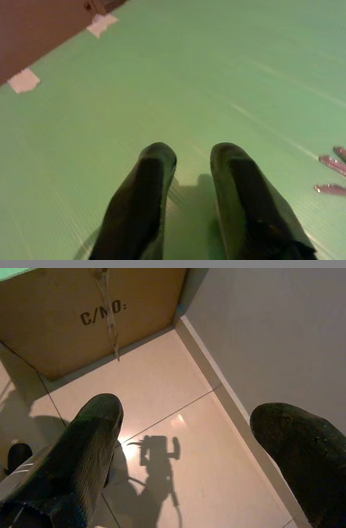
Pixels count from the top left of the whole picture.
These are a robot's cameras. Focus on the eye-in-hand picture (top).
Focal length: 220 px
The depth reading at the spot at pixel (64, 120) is 0.233 metres.
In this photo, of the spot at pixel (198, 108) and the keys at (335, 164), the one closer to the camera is the keys at (335, 164).
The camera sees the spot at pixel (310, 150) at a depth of 0.154 metres.
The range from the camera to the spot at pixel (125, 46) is 0.288 metres.
